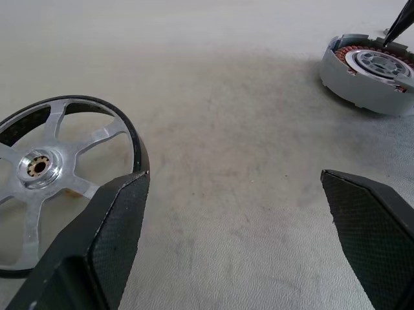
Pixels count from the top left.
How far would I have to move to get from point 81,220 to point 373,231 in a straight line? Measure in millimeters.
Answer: 74
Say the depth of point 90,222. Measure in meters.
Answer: 0.059
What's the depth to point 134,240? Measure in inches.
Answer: 3.2
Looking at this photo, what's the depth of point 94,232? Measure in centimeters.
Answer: 5.6
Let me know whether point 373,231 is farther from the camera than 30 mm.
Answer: yes
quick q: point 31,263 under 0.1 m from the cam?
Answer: yes
